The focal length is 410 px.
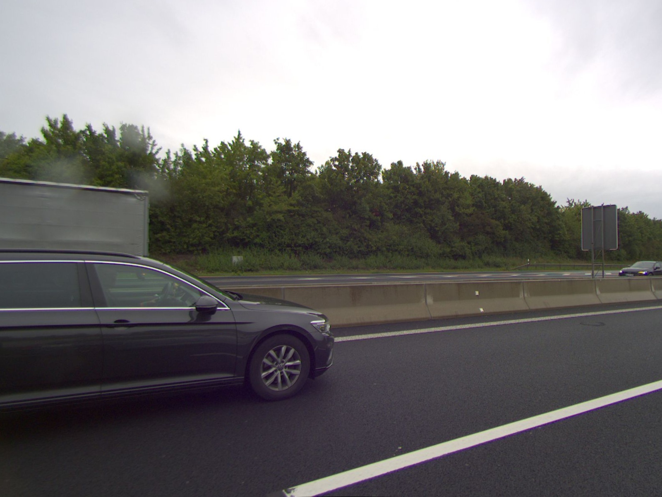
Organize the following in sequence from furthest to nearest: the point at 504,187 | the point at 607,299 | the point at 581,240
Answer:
the point at 504,187, the point at 581,240, the point at 607,299

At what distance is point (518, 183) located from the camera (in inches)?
2333

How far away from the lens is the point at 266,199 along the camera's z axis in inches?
1478

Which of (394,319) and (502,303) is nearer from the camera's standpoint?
(394,319)

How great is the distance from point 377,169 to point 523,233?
25.9 metres

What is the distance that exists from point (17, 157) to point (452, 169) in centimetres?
4361

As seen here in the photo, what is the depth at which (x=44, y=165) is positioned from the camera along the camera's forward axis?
27258mm

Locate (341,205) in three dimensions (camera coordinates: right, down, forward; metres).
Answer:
(1.31, -5.01, 48.95)

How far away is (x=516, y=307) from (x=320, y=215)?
29.4 metres

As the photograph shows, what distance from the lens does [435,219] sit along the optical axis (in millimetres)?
47160

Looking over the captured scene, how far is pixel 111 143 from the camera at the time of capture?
32856mm

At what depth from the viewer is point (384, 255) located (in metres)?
42.3

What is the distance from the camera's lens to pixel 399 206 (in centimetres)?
4815

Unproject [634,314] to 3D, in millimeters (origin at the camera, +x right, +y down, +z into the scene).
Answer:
(7528, 1565, 9741)

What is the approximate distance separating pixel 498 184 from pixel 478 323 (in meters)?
56.7

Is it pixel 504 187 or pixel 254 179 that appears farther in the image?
pixel 504 187

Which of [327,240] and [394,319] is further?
[327,240]

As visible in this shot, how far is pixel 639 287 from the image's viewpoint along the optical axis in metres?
14.0

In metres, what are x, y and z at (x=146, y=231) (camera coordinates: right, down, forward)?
(-7.80, -0.70, 17.69)

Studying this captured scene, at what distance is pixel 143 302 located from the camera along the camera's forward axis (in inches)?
144

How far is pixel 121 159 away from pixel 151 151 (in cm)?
222

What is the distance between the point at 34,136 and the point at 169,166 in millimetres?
10364

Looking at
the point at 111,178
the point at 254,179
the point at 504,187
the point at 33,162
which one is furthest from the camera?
the point at 504,187
